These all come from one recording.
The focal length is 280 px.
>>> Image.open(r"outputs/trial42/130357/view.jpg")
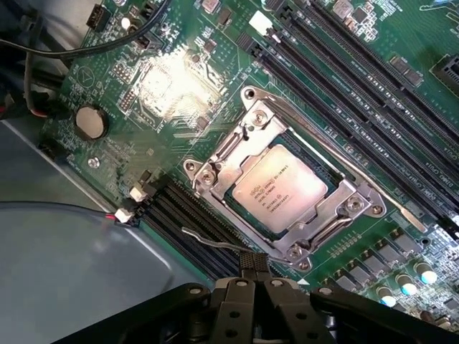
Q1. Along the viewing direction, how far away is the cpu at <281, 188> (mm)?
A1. 153

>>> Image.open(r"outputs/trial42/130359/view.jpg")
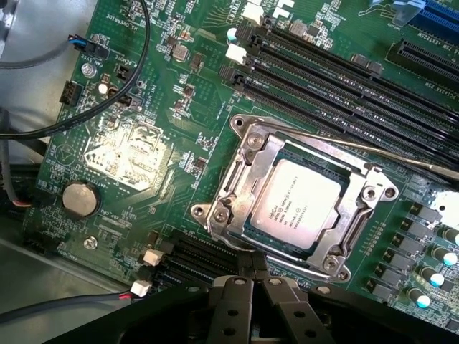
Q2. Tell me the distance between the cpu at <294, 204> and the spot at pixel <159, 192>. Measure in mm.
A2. 77

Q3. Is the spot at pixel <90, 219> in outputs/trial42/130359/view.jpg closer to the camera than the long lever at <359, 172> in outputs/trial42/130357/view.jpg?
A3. no

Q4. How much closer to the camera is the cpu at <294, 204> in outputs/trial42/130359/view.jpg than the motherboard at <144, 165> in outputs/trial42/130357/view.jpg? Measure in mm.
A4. 25

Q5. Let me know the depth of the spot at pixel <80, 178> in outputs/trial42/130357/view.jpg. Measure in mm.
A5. 192

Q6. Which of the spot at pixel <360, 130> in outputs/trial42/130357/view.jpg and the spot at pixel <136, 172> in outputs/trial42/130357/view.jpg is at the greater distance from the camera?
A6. spot at pixel <136, 172> in outputs/trial42/130357/view.jpg

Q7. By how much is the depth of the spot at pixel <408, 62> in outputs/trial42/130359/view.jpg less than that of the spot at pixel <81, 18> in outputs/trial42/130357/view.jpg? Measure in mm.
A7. 27

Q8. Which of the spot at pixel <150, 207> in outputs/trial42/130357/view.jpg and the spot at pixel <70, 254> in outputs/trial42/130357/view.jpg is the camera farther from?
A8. spot at pixel <150, 207> in outputs/trial42/130357/view.jpg

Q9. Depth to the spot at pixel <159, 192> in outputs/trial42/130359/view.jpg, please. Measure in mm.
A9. 165

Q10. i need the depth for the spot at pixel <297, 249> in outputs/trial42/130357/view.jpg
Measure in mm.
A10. 163

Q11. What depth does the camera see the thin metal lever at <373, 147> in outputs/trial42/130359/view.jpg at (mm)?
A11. 153

